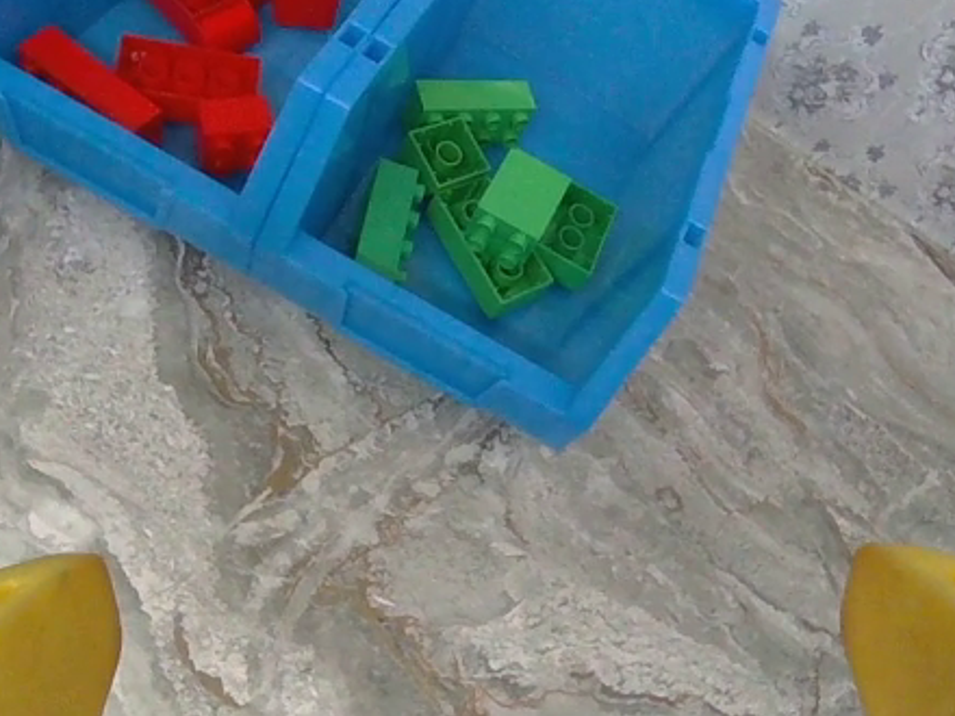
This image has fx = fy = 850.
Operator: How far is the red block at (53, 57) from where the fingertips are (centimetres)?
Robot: It measures 35.2 centimetres.
